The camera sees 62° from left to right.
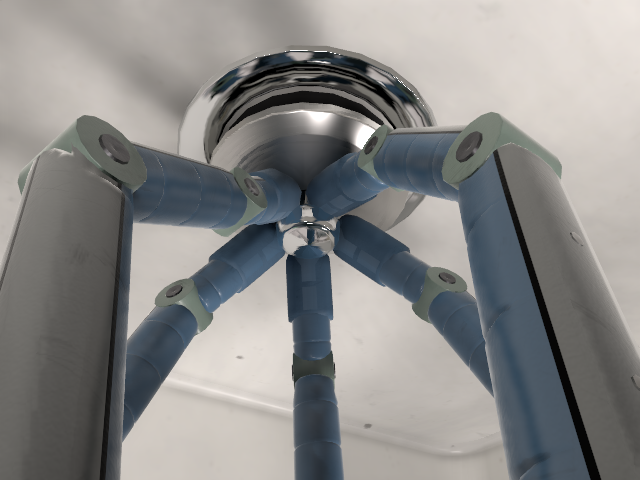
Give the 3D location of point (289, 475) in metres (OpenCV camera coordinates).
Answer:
(-0.019, 0.146, 0.326)

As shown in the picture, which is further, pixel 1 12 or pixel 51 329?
pixel 1 12

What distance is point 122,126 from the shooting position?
0.571 ft

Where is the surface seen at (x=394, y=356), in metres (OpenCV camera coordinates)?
(0.041, 0.065, 0.293)

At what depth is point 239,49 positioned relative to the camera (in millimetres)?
153

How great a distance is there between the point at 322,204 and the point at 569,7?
8.6cm

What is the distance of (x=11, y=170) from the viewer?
0.621 feet

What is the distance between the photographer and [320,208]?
0.525 ft

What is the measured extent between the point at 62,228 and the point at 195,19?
101 mm

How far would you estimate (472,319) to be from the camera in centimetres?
13.8

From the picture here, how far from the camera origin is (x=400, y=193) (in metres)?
0.176

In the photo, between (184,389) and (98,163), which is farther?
(184,389)

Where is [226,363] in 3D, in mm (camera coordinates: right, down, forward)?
(-53, 70, 301)

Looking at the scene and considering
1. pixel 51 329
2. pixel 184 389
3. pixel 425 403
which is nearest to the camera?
pixel 51 329

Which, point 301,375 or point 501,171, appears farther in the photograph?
point 301,375

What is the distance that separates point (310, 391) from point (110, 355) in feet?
0.353

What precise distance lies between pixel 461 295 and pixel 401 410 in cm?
22.5

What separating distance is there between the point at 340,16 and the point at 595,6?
0.225 feet

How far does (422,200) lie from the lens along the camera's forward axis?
0.646 ft

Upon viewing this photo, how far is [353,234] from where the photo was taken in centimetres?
16.5

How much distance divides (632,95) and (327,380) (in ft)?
0.422

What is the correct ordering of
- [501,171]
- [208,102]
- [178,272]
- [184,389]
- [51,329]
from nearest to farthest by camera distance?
[51,329], [501,171], [208,102], [178,272], [184,389]

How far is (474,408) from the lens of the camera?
346 mm
